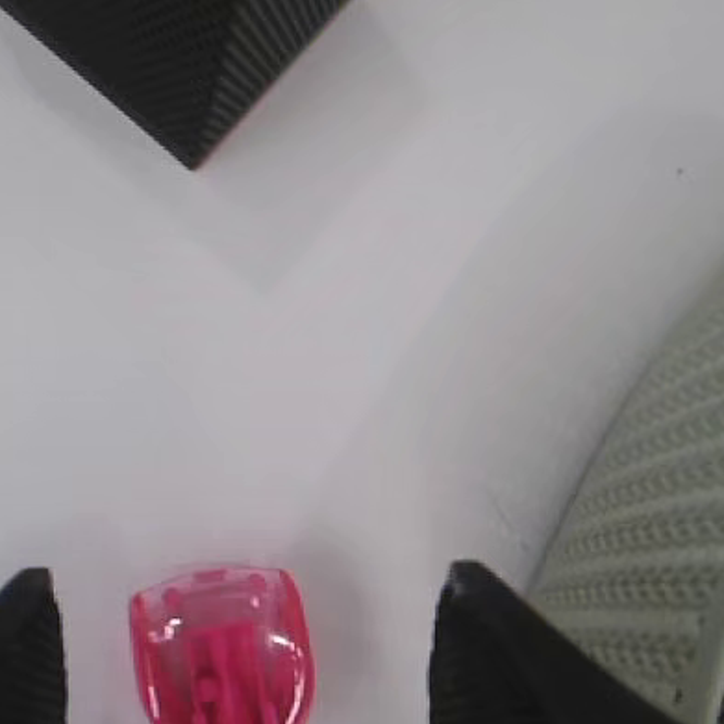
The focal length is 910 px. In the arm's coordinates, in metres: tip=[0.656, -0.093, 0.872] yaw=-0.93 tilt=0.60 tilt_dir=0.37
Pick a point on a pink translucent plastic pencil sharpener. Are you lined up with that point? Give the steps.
Pink translucent plastic pencil sharpener: pixel (219, 637)
Spot straight below the gripper: (172, 569)
Offset right in the image ~ 0.009 m
Offset up in the image ~ -0.014 m
Image right, in the arm's axes = (cos(yaw), sin(yaw)) = (cos(-0.93), sin(-0.93)) = (0.598, -0.802)
Image up, in the arm's axes = (-sin(yaw), cos(yaw)) = (0.802, 0.598)
Move = offset right * image right + offset up * image up = 0.009 * (0.598, -0.802) + (-0.014) * (0.802, 0.598) = (-0.006, -0.016) m
New position = tip + move = (0.656, -0.093) + (-0.006, -0.016) = (0.650, -0.109) m
Distance to move = sqrt((-0.006)**2 + (-0.016)**2) = 0.017 m
Lined up (within 0.02 m)? 0.017 < 0.02, so yes
